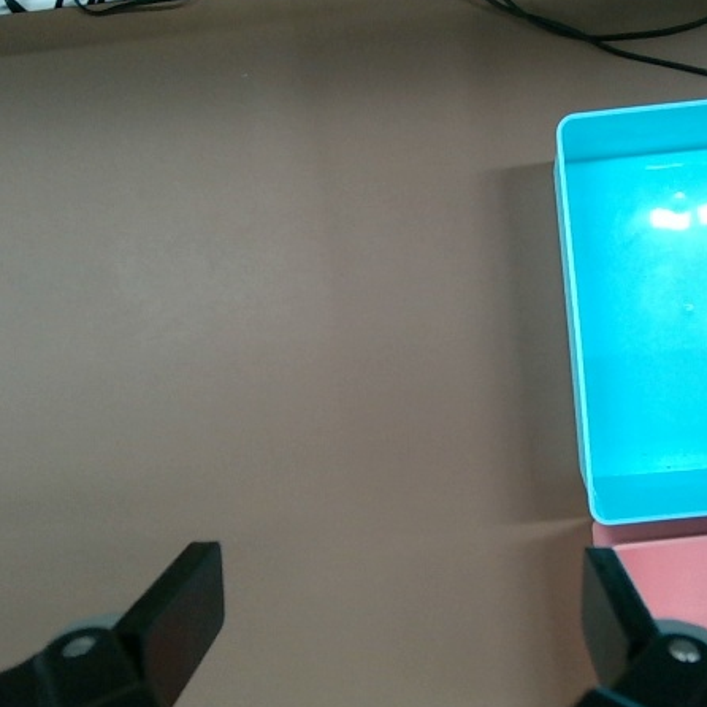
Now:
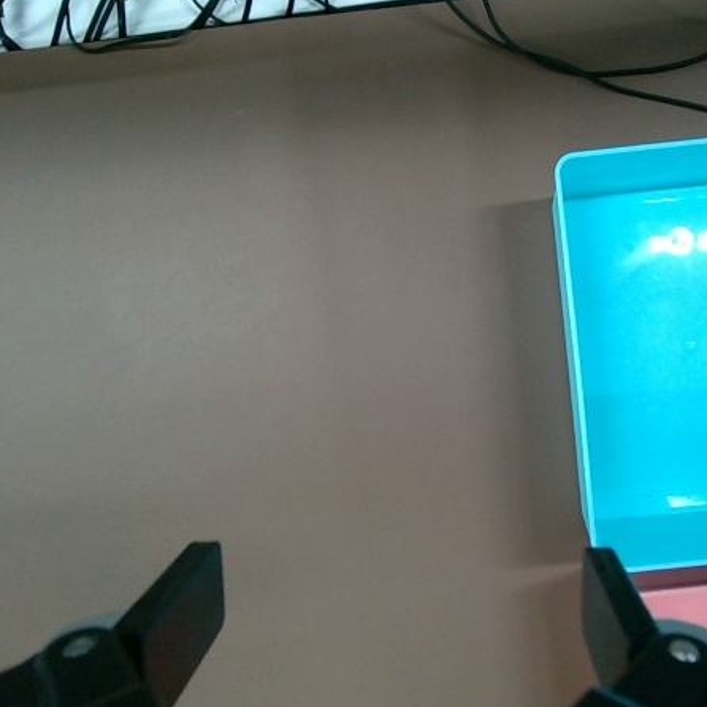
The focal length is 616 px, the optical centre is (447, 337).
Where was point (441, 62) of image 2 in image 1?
[444, 26]
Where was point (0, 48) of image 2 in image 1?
[5, 10]
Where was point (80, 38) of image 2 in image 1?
[84, 0]
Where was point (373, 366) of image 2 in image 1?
[377, 328]
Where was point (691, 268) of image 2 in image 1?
[691, 232]
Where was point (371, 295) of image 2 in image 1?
[375, 258]
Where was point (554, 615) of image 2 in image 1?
[552, 569]
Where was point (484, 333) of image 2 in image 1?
[486, 295]
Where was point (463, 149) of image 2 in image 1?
[466, 113]
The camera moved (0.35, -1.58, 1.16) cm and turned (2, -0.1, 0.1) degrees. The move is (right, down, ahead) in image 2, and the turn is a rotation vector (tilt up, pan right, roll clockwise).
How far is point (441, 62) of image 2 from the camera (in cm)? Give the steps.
In image 1: (444, 26)
Lens distortion: small
Without the rotation = (444, 26) rotated by (-2, 0.1, -0.1) degrees = (445, 53)
Disparity in y = 53 − 62 = -9 px, too small to triangulate
Depth ≈ 57.4 cm
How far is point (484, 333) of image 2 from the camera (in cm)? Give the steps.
In image 1: (486, 295)
Lens distortion: small
Without the rotation = (486, 295) rotated by (-2, 0.1, -0.1) degrees = (487, 316)
Disparity in y = 316 − 333 = -17 px
Pixels from centre = 316 − 337 = -21 px
Depth = (focal length × move down − pixels from centre × move ahead) / disparity = (616 × (-1.58) − (-21) × 1.16) / (-17) = (-973.28 − (-24.36)) / (-17) = -948.92 / (-17) = 55.8 cm
